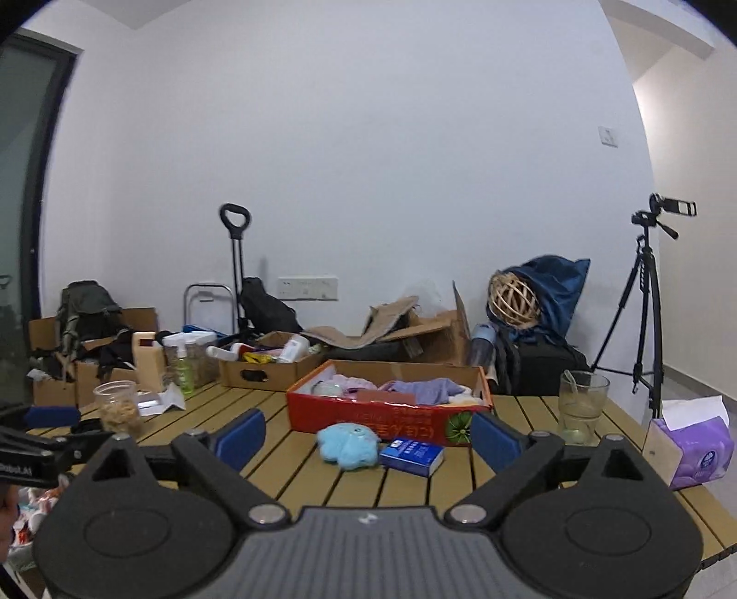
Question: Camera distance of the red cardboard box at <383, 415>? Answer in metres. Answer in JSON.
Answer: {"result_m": 0.507}

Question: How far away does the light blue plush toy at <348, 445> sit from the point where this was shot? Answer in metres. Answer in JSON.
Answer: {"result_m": 0.453}

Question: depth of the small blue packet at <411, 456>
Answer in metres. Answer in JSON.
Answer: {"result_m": 0.427}

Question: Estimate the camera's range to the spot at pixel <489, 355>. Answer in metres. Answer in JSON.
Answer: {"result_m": 0.845}

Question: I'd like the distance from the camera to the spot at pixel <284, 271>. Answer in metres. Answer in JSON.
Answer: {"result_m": 1.355}

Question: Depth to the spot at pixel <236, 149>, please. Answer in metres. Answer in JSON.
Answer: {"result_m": 1.296}

